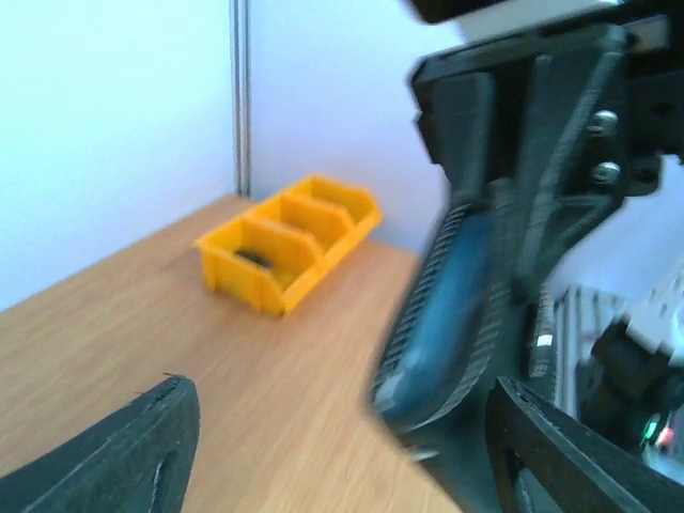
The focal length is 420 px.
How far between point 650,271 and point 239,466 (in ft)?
2.35

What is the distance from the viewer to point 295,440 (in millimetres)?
459

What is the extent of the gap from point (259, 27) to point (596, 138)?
813mm

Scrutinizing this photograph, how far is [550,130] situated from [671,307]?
394mm

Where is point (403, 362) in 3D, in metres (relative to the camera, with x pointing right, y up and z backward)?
(0.014, -0.024, -0.092)

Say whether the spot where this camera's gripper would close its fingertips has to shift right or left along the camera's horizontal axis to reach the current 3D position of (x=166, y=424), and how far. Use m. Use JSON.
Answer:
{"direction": "left", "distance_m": 0.035}

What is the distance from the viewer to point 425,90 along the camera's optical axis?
16.7 centimetres

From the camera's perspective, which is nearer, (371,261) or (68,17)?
(68,17)

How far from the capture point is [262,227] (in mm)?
699

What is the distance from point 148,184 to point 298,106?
33.2 centimetres

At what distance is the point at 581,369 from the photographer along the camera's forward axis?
0.58m

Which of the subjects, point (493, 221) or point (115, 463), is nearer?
point (115, 463)

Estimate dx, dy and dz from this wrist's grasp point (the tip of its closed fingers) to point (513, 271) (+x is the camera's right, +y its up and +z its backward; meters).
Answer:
(0.044, 0.029, -0.012)

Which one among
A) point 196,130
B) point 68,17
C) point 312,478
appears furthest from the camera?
point 196,130

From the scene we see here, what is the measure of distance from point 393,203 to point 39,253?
61.7 cm

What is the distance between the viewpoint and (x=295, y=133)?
884 millimetres

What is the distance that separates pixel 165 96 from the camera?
28.56 inches

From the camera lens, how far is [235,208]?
90.6cm

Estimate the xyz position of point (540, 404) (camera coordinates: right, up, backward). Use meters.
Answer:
(0.038, -0.029, -0.079)

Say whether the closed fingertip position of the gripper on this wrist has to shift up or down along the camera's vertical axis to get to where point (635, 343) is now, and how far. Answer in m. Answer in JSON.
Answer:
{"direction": "down", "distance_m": 0.061}

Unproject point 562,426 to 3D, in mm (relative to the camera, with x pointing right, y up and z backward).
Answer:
(38, -30, -71)

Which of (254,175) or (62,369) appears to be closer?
(62,369)

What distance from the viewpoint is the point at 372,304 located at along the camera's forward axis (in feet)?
2.22

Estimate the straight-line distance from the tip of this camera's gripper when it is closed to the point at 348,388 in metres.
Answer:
0.45

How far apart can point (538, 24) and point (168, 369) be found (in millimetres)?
525

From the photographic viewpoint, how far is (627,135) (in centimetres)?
14.7

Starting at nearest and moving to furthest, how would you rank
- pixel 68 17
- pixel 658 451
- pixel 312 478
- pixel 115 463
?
pixel 115 463 < pixel 312 478 < pixel 658 451 < pixel 68 17
